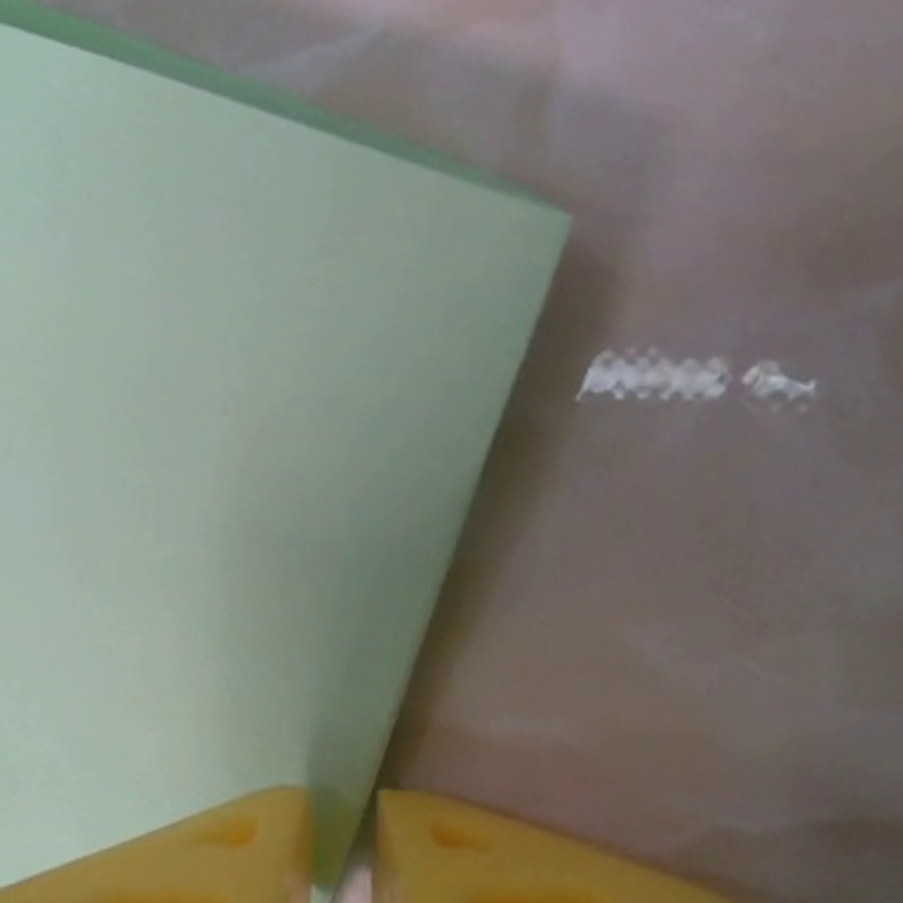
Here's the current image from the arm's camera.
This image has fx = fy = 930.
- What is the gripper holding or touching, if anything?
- A corner of the flat green object is between its fingers, but whether they are gripping it isn't clear.
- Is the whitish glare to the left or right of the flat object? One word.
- Right
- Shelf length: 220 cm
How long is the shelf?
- 220 cm
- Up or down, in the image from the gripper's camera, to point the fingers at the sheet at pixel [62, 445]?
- Up
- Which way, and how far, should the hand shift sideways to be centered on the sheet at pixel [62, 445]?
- 0.033 m to the left
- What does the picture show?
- A flat, pale green object lies on a brownish-pink surface with a whitish glare, and two yellow gripper fingers are at the bottom edge.
